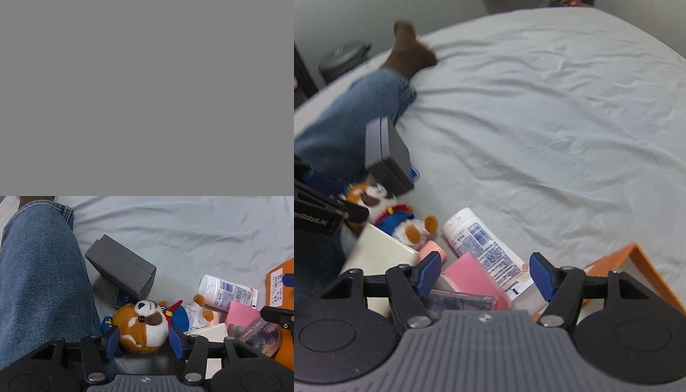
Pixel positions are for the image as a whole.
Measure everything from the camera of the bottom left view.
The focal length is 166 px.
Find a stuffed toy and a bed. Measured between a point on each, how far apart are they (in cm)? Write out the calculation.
Stuffed toy: pixel (145, 327), depth ≈ 17.3 cm
Bed: pixel (166, 208), depth ≈ 29.1 cm
Offset across the image ≈ 20.0 cm
Depth offset = 29.1 − 17.3 = 11.8 cm
Straight-line distance = √(offset across the image² + depth offset²) = √(20.0² + 11.8²) = 23.2 cm
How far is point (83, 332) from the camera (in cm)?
15.8
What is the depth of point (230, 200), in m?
0.324
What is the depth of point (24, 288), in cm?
12.7
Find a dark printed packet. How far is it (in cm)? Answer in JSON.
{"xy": [264, 334], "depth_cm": 17.7}
